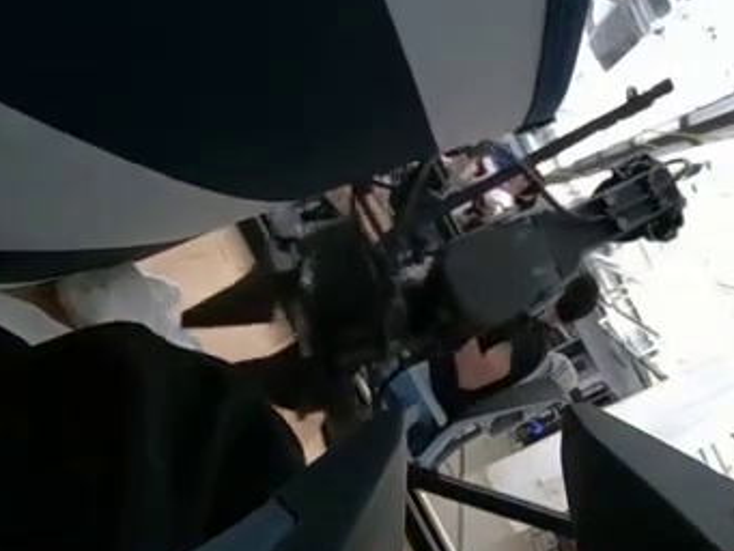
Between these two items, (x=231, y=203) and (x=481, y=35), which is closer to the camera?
(x=481, y=35)

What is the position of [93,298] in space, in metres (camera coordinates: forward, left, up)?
(0.384, 0.146, -0.013)

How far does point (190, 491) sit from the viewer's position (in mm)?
191

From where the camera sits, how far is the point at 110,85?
0.131 meters

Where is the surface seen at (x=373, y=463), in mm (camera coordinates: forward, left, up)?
(82, -1, -22)

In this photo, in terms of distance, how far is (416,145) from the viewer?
0.686 feet

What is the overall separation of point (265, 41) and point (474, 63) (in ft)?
0.177

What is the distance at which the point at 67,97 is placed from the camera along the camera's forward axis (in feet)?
0.432

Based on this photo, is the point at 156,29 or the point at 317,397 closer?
the point at 156,29

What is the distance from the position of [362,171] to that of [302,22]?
0.096 m

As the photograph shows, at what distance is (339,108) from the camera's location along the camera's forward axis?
6.60 inches

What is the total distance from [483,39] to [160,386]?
0.128 m

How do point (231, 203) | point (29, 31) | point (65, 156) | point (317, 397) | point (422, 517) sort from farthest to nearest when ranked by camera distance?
point (422, 517), point (317, 397), point (231, 203), point (65, 156), point (29, 31)

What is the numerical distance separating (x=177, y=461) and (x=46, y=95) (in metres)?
0.107

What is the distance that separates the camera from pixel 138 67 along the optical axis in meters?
0.128

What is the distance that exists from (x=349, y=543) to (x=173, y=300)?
0.425 metres

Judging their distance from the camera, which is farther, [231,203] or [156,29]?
[231,203]

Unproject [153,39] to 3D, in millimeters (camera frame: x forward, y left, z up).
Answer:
(121, 35, 39)

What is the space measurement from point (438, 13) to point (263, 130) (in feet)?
0.175

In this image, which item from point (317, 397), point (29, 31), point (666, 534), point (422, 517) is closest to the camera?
point (666, 534)

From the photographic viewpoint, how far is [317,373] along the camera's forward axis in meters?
0.421

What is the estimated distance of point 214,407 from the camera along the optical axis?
22.0cm

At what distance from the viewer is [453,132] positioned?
207mm
